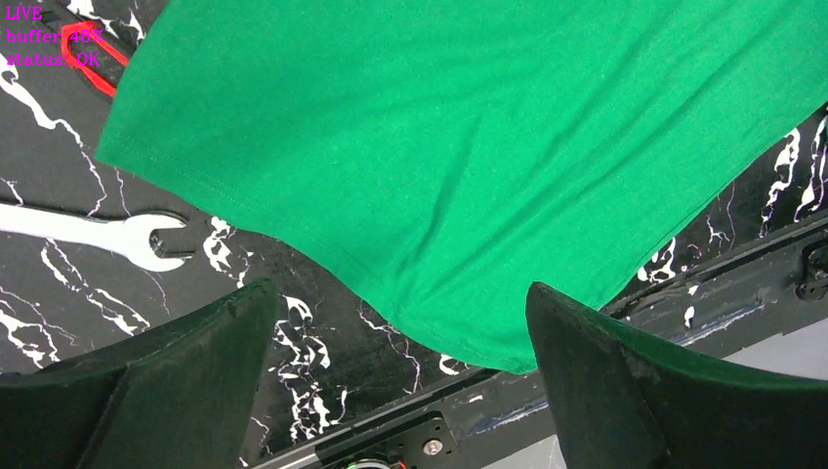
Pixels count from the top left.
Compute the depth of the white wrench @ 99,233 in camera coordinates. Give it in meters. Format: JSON {"value_m": 0.276}
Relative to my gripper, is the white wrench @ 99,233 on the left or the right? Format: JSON {"value": "left"}
